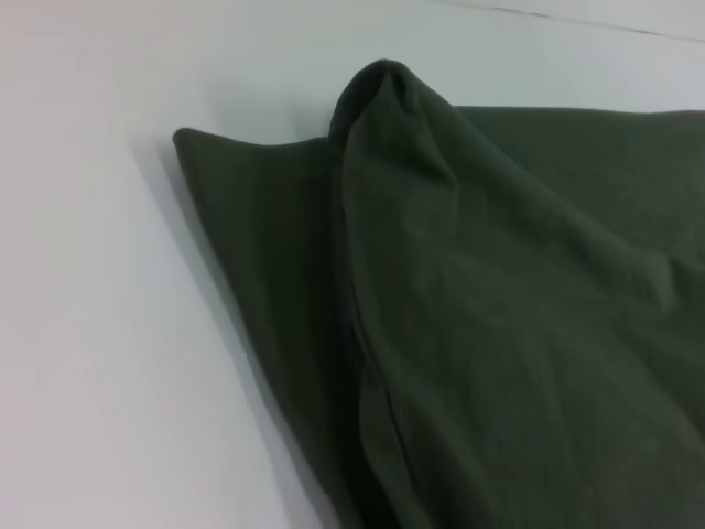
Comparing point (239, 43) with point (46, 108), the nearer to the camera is point (46, 108).
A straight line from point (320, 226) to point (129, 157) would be 7 centimeters long.
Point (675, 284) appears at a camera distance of 33 centimeters.
